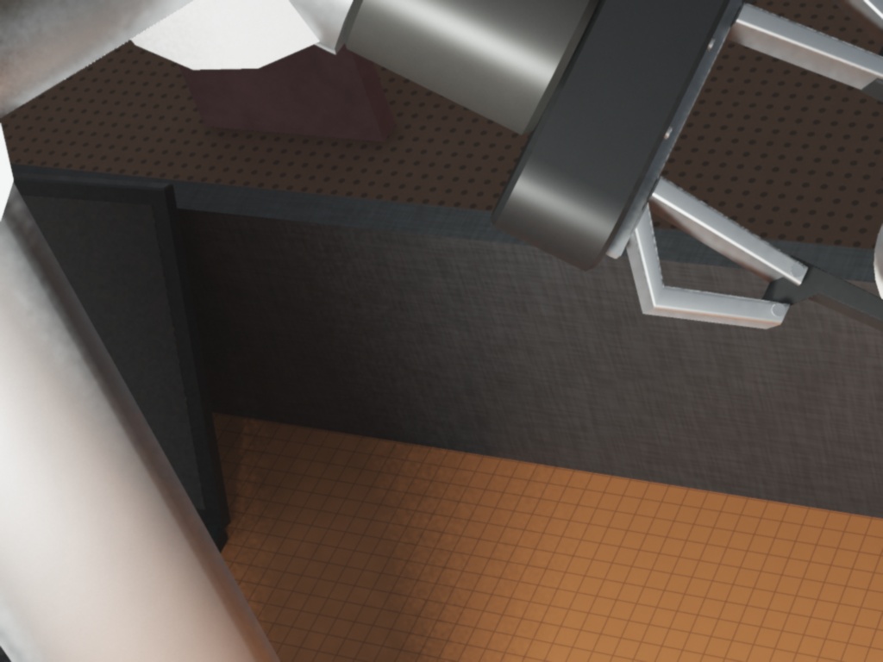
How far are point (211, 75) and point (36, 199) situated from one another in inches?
61.82

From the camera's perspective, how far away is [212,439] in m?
1.14

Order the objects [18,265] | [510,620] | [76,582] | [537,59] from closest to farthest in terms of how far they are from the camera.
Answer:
[18,265] → [76,582] → [537,59] → [510,620]

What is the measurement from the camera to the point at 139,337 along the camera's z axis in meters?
1.13

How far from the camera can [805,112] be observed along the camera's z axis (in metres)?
2.46

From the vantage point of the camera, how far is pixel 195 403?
1.13m

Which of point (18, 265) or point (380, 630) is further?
point (380, 630)

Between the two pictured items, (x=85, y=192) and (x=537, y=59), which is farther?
(x=85, y=192)

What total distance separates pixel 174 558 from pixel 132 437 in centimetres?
4.8

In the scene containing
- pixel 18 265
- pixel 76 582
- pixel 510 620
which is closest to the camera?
pixel 18 265

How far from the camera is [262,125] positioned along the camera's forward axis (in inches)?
106.16

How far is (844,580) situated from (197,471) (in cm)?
33.9

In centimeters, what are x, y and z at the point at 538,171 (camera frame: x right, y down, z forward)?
(3.2, -5.3, 73.5)

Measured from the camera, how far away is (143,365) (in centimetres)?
113.2

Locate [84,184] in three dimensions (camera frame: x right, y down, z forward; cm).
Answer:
(-17.9, -7.4, 110.1)

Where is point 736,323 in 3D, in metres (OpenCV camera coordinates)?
(0.103, -0.003, 0.769)

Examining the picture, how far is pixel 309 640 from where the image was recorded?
3.606ft

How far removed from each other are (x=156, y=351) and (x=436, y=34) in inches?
16.82

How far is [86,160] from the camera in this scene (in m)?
2.77

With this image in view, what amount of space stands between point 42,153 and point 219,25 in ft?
6.93

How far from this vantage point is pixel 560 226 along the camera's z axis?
74.1 centimetres

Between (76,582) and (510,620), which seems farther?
(510,620)

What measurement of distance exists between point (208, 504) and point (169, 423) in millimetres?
49
